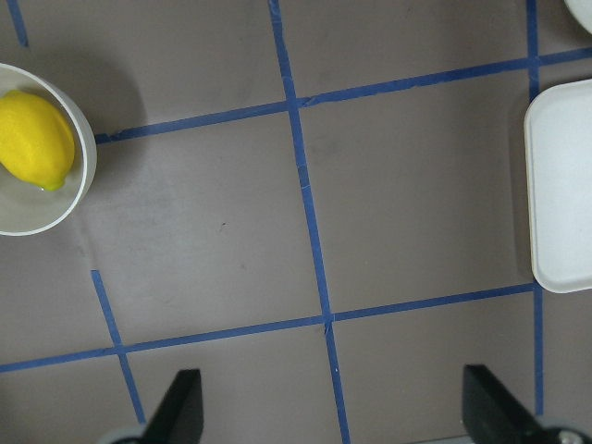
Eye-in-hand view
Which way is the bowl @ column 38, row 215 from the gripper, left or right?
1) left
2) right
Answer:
1
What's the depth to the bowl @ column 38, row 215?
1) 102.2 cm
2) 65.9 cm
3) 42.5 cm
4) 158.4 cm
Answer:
3
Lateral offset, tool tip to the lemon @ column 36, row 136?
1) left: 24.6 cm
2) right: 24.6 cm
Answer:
1
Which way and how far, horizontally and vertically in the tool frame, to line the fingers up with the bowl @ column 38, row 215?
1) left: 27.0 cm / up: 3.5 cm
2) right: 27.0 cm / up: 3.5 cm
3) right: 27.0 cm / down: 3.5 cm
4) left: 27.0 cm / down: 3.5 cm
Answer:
1
